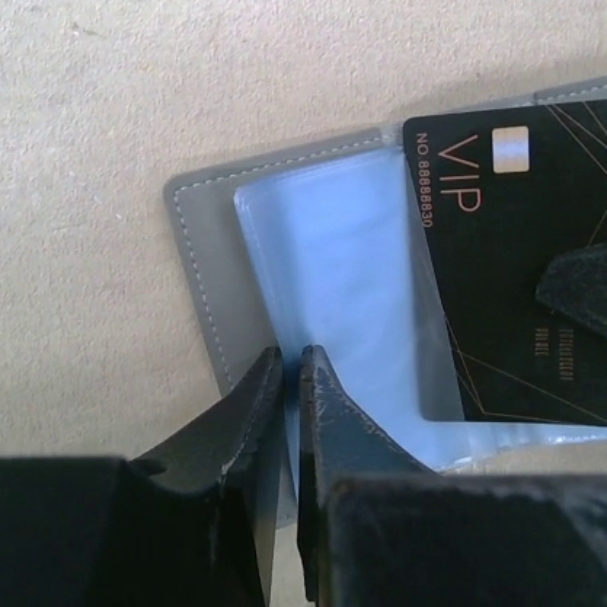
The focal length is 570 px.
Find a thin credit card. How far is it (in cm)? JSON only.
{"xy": [518, 187], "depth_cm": 13.7}
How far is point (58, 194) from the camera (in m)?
0.138
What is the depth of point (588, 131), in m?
0.130
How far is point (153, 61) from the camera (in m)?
0.137
